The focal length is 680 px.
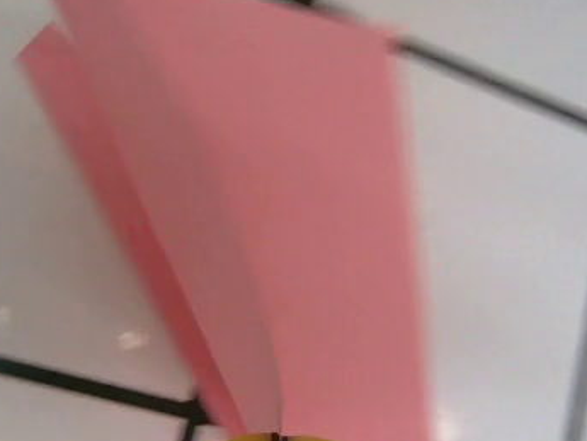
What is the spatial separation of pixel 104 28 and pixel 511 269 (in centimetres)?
11.6

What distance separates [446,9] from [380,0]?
0.019 meters

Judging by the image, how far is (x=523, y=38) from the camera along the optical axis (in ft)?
0.604

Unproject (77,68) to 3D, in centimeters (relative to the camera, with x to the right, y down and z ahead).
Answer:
(-4.7, -3.3, 14.6)

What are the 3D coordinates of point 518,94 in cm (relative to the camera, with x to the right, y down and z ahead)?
(6.0, -3.4, 18.2)

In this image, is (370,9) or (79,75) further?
(370,9)

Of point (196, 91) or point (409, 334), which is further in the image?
point (409, 334)

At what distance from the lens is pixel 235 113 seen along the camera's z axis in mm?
147

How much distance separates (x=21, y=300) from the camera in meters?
0.138

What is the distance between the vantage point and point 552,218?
181mm

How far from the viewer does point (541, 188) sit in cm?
18.1

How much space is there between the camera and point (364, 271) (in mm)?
159

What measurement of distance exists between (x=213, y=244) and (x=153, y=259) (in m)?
0.014

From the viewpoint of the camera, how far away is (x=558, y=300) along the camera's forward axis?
18.0 centimetres

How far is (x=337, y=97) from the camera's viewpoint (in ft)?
0.527

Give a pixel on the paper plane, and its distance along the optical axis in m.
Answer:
(291,239), 0.149 m

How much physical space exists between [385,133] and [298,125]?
25 millimetres
